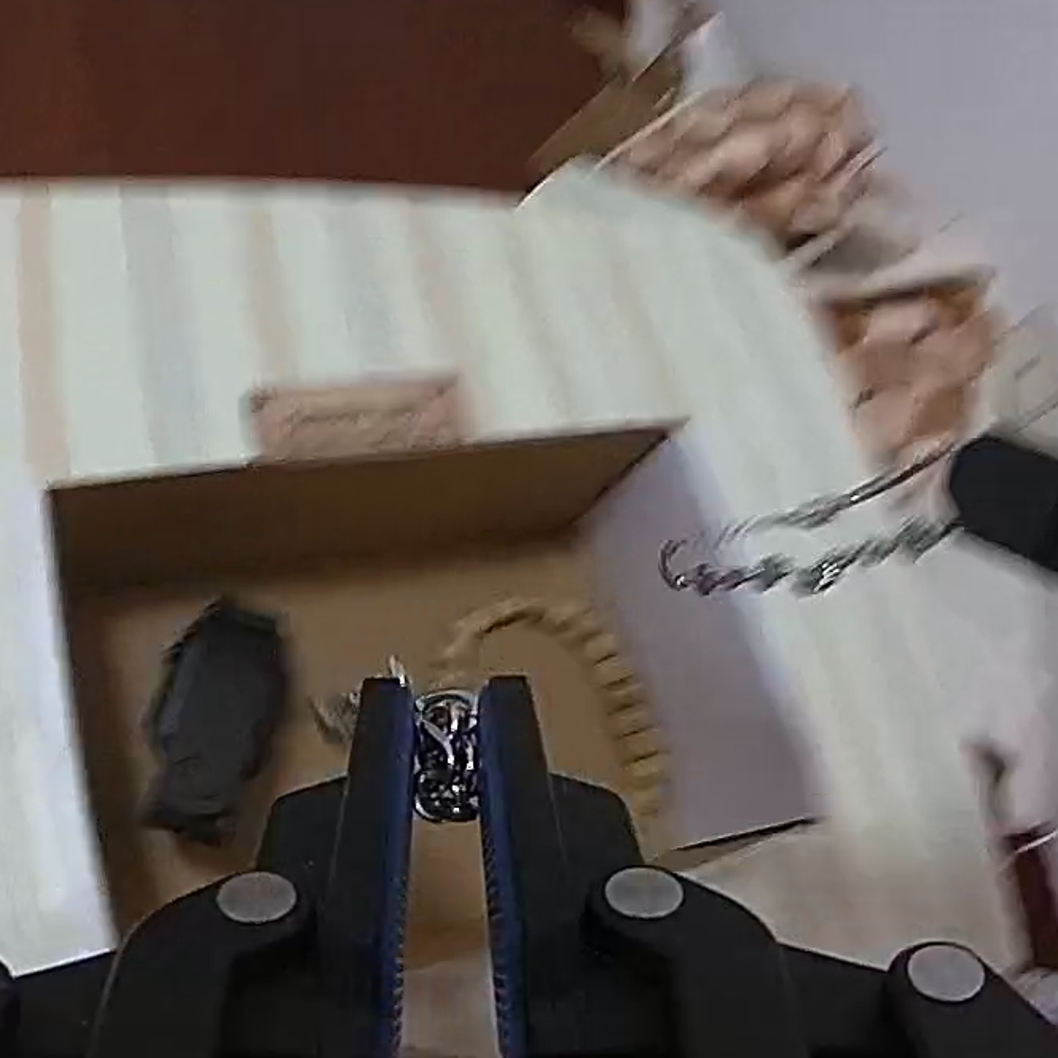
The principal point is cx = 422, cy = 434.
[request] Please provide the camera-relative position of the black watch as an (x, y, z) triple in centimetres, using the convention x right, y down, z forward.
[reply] -5.1, 6.1, 21.5
